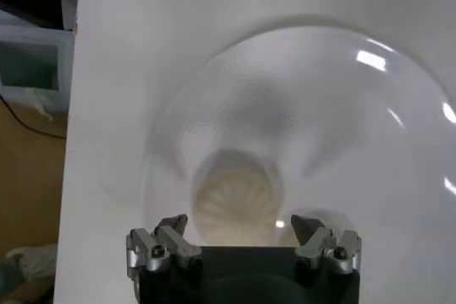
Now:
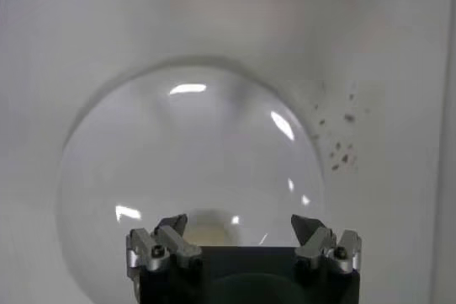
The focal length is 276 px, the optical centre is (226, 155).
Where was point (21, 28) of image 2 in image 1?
out of view
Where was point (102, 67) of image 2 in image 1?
[192, 34]
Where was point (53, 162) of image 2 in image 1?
[138, 146]
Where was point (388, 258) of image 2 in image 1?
out of view
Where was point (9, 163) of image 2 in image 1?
[92, 148]
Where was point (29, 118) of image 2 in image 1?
[112, 96]
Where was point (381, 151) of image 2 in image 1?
out of view
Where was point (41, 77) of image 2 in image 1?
[125, 48]
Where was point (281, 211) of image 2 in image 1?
[412, 214]
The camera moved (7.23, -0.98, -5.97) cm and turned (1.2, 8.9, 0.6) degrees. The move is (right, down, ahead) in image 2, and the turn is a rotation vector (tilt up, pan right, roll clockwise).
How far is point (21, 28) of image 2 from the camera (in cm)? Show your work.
Same point in image 1: out of view, so can't triangulate
Estimated depth ≈ 31.8 cm
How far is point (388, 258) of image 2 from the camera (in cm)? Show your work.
Same point in image 1: out of view, so can't triangulate
Estimated depth ≈ 39.2 cm
